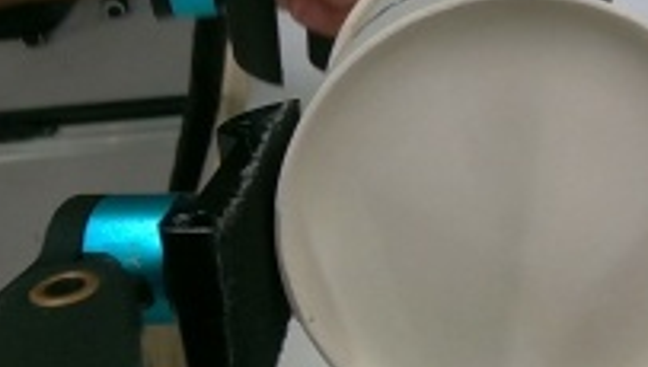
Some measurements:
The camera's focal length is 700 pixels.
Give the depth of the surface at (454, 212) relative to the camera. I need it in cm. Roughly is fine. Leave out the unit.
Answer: 8
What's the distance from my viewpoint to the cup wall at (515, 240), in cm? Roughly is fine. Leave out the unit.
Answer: 8
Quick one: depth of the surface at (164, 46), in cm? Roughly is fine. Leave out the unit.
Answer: 172
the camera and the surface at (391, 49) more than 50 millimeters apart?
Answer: Yes
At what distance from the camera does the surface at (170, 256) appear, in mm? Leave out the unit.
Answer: 78
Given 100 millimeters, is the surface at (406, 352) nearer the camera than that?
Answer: Yes
